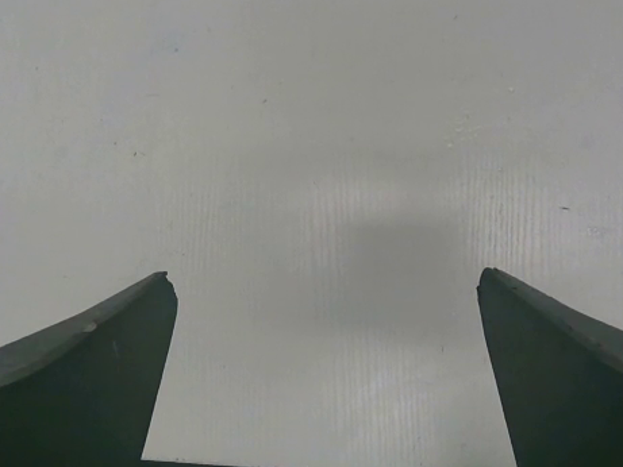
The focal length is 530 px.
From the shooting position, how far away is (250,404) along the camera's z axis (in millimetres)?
376

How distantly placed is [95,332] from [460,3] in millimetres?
327

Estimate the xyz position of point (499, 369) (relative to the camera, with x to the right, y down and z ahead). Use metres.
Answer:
(0.048, 0.034, 0.132)

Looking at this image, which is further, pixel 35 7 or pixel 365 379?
pixel 35 7

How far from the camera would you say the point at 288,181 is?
36.7cm

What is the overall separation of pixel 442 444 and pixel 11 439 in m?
0.324

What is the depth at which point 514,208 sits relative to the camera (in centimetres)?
33.8

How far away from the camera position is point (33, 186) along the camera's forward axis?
40.4cm

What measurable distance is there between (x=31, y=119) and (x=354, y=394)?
31.5 centimetres

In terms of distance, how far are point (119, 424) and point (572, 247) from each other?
0.304 metres

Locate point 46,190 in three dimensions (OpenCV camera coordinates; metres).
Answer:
(-0.199, -0.032, 0.402)

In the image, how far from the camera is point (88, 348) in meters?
0.098

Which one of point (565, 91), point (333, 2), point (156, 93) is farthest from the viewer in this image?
point (156, 93)

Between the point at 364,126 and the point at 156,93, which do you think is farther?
the point at 156,93

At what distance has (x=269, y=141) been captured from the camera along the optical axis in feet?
1.208

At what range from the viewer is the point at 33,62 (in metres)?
0.402

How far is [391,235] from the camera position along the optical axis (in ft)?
1.161

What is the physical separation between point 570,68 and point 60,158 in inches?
14.41

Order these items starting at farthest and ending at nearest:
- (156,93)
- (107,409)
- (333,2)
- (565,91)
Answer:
(156,93) → (333,2) → (565,91) → (107,409)

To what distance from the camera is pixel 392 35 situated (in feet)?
1.149

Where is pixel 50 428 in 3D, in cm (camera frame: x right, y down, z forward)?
(-4.2, 3.1, 8.6)

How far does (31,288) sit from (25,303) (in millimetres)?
13
